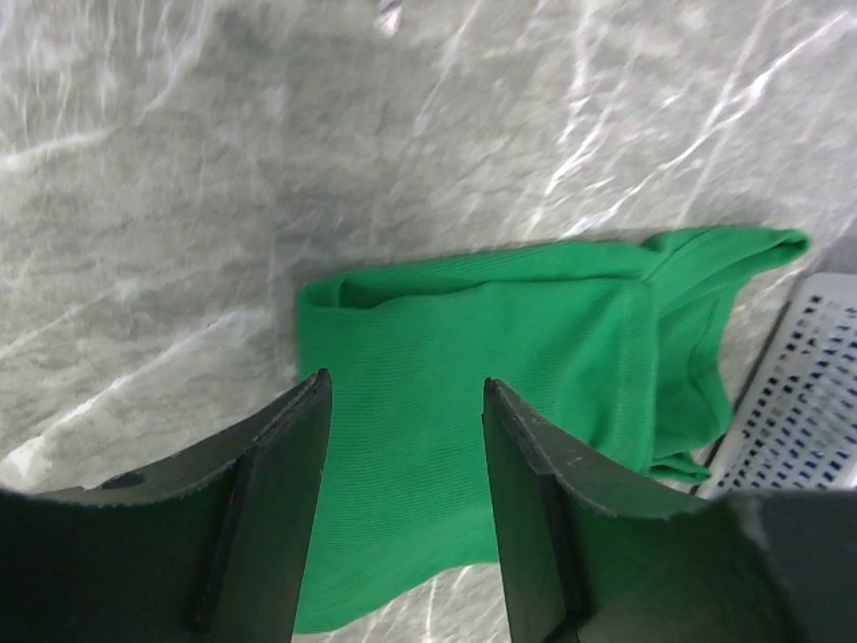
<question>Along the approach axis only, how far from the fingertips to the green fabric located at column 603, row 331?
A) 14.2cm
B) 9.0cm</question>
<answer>B)</answer>
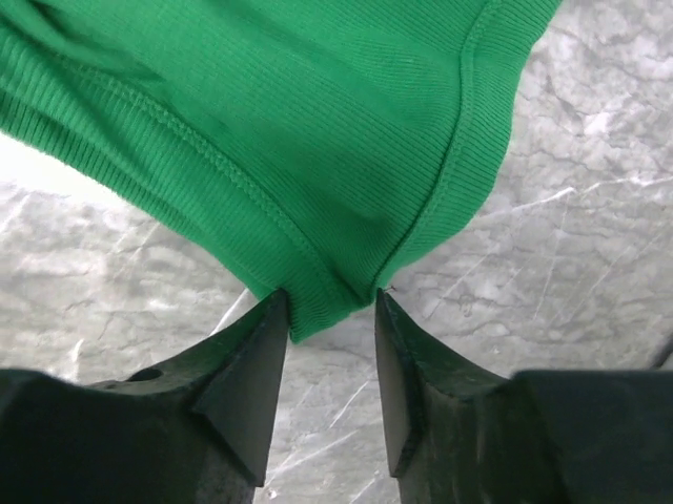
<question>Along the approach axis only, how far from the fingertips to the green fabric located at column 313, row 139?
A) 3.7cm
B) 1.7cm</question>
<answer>A)</answer>
